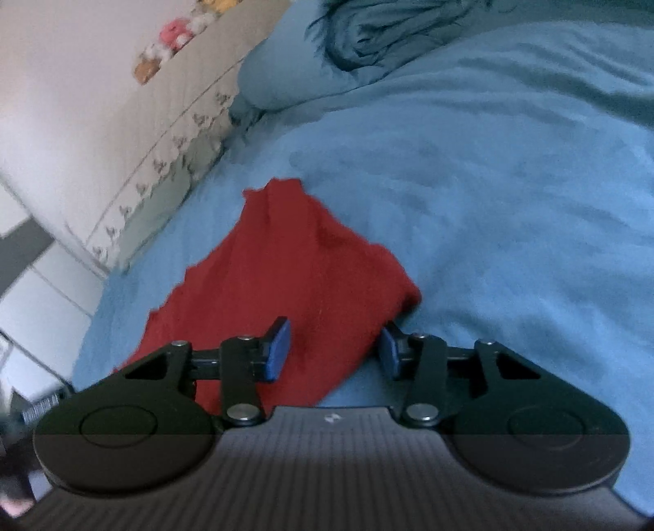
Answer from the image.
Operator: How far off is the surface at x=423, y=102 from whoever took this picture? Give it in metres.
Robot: Approximately 0.292 metres.
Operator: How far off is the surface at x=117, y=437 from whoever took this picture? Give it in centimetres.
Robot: 4.2 centimetres.
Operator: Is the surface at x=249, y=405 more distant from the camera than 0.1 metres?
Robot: no
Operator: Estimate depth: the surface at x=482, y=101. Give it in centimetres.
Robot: I'd estimate 22.8 centimetres.
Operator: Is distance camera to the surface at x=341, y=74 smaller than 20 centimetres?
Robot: no
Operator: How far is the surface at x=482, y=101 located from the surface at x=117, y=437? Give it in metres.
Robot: Estimated: 0.318 metres.
